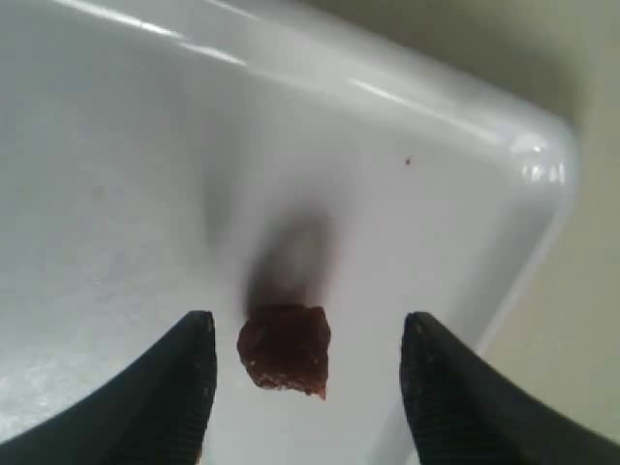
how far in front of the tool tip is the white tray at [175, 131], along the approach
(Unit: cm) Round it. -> 1 centimeter
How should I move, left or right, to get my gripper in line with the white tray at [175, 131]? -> left
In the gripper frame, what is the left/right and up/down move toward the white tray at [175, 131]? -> left: 30 mm, then up: 51 mm
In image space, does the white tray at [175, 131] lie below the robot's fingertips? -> no
